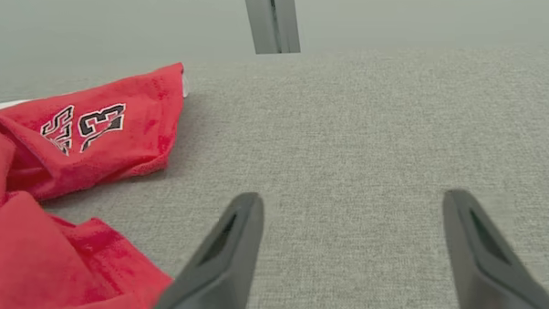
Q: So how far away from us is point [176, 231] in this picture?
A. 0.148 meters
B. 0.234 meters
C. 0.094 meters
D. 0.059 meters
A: B
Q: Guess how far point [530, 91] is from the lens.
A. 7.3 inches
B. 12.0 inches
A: B
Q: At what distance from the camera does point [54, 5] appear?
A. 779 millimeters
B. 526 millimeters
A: A
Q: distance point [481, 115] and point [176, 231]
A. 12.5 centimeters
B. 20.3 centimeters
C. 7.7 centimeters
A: B
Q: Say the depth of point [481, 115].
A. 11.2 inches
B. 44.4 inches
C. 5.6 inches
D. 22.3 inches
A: A
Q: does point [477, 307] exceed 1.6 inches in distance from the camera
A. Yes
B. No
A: A
